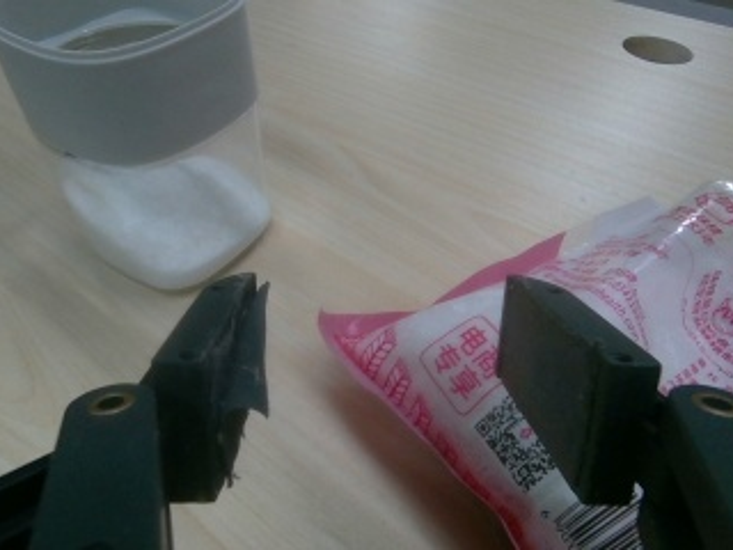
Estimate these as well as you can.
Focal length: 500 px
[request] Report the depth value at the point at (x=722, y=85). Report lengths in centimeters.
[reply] Roughly 36.1 centimeters from the viewpoint.
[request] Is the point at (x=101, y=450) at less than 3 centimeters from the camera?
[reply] no
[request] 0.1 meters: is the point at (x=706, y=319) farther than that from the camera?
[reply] yes
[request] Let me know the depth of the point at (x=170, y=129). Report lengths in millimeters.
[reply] About 158 millimeters from the camera.
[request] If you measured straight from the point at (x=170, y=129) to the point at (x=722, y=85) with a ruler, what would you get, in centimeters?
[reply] Estimated: 38.0 centimeters.
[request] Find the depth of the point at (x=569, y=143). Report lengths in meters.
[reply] About 0.305 meters from the camera.
